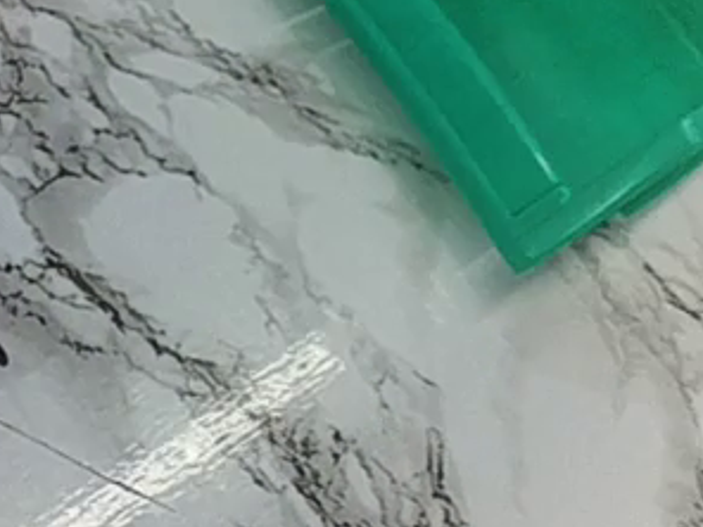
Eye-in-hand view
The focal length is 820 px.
Depth-wise, the surface at x=480, y=34 or the surface at x=521, y=388: which comes first? Tell me briefly.
=> The surface at x=521, y=388 is nearer.
If I'm looking through this camera, how far away is the surface at x=157, y=112? Use cm. Roughly is fine. Tell me briefly.
=> Somewhere near 25 cm.
Estimate the distance between the camera and the surface at x=241, y=167. Use cm. Roughly is fine. Tell me briefly.
=> Around 26 cm.
how far is it the surface at x=480, y=34 to the surface at x=157, y=112
Use cm. Roughly is fine. Tell me briefly.
=> My estimate is 13 cm.
